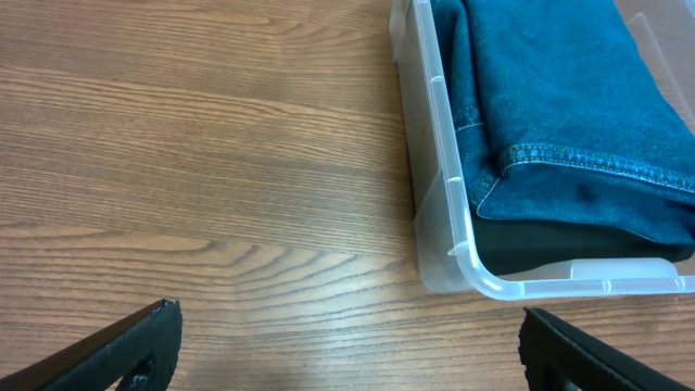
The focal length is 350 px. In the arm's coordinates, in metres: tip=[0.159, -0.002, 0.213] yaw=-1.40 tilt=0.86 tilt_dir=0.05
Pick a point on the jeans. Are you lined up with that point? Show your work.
Jeans: at (564, 98)
Where the gripper would land if lowered straight down: (310, 336)
Gap right in the picture ≈ 0.172 m
Gap up in the picture ≈ 0.160 m
Picture right, in the arm's axes = (cos(yaw), sin(yaw)) = (cos(-1.40), sin(-1.40)) = (0.170, -0.985)
Picture up, in the arm's axes = (-sin(yaw), cos(yaw)) = (0.985, 0.170)
Move = gap right · picture right + gap up · picture up = 0.172 · (0.170, -0.985) + 0.160 · (0.985, 0.170) = (0.187, -0.142) m
Target = tip + move = (0.159, -0.002) + (0.187, -0.142) = (0.346, -0.144) m
Distance to move = √(0.187² + (-0.142)²) = 0.235 m
Lined up (within 0.02 m)? 0.235 ≥ 0.02, so no
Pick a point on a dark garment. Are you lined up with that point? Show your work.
Dark garment: at (543, 236)
Where the gripper would land if lowered straight down: (310, 336)
Gap right in the picture ≈ 0.172 m
Gap up in the picture ≈ 0.071 m
Picture right, in the arm's axes = (cos(yaw), sin(yaw)) = (cos(-1.40), sin(-1.40)) = (0.170, -0.985)
Picture up, in the arm's axes = (-sin(yaw), cos(yaw)) = (0.985, 0.170)
Move = gap right · picture right + gap up · picture up = 0.172 · (0.170, -0.985) + 0.071 · (0.985, 0.170) = (0.099, -0.157) m
Target = tip + move = (0.159, -0.002) + (0.099, -0.157) = (0.258, -0.159) m
Distance to move = √(0.099² + (-0.157)²) = 0.186 m
Lined up (within 0.02 m)? 0.186 ≥ 0.02, so no
